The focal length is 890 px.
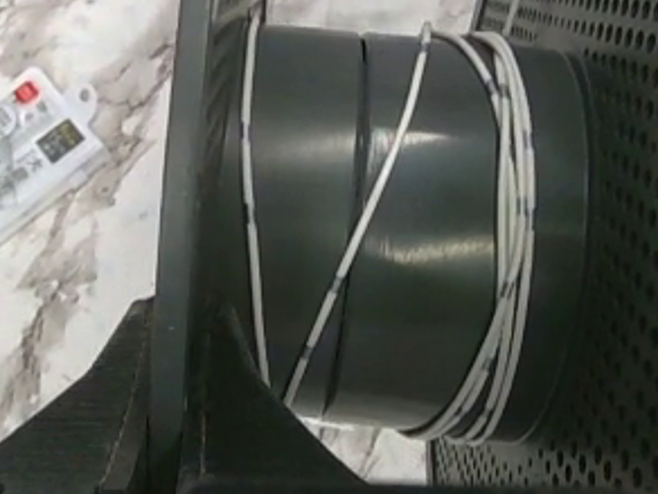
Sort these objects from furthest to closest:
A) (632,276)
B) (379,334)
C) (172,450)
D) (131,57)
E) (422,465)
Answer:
(131,57), (422,465), (379,334), (632,276), (172,450)

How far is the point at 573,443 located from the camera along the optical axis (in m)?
0.150

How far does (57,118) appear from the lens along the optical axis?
1.720 ft

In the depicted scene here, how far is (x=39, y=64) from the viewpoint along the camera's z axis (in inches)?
21.25

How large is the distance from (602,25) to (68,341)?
398 millimetres

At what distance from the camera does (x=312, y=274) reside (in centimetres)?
15.3

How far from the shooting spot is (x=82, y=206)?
1.688 feet

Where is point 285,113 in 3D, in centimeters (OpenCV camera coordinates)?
(-0.8, -2.4, 15.8)

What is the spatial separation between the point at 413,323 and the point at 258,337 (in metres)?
0.027

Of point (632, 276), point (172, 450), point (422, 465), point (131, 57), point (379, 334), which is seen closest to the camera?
point (172, 450)

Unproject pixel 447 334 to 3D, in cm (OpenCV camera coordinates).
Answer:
(2.0, 1.5, 15.8)

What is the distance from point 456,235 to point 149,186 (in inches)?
15.26

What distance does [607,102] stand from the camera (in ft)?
0.494

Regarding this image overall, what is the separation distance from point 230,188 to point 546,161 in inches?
2.13

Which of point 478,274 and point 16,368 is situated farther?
point 16,368

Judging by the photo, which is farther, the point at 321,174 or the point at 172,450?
the point at 321,174

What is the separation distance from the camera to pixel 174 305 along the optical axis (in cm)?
10.0

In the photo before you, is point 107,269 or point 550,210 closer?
point 550,210

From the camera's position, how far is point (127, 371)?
4.18 inches

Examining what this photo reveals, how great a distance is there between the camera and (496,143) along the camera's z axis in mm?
159

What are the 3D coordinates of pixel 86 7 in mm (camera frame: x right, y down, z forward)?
(-156, -154, 551)

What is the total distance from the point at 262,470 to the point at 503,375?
0.291 ft
